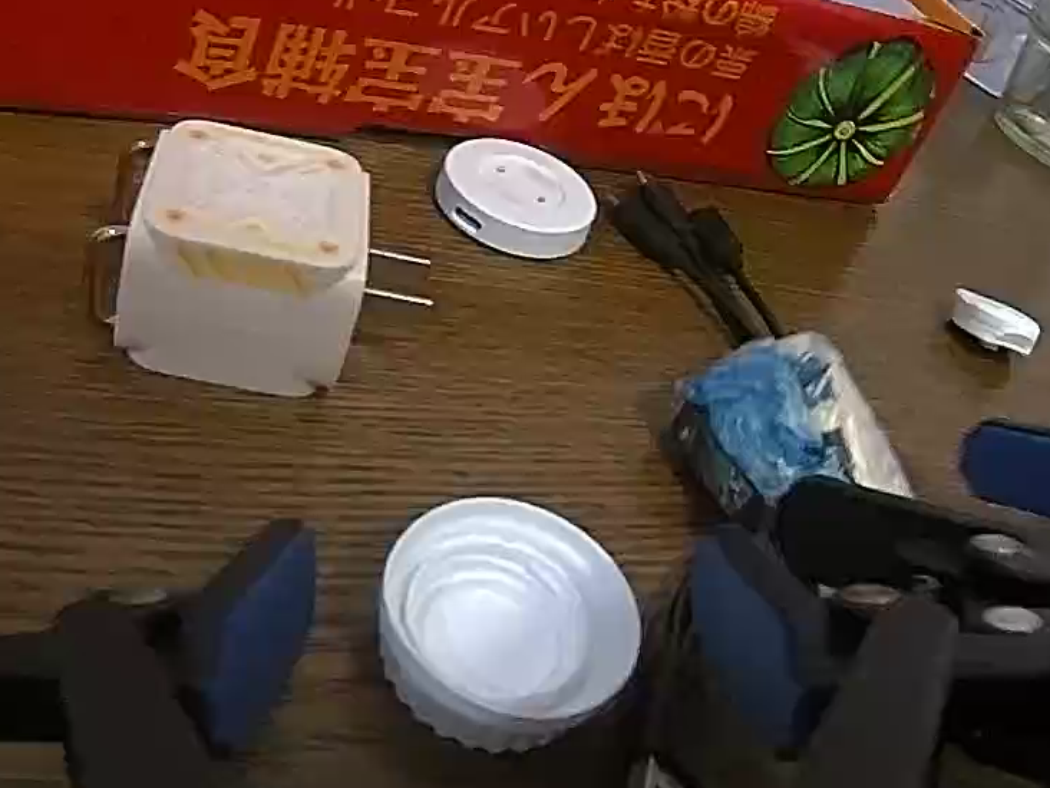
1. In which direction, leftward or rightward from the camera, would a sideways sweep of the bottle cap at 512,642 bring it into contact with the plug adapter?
Leftward.
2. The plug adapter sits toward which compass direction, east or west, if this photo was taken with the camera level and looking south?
East.
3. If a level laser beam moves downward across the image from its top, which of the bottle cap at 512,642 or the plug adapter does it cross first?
The plug adapter.
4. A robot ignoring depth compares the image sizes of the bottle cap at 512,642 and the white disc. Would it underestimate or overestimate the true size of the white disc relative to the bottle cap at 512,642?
Underestimate.
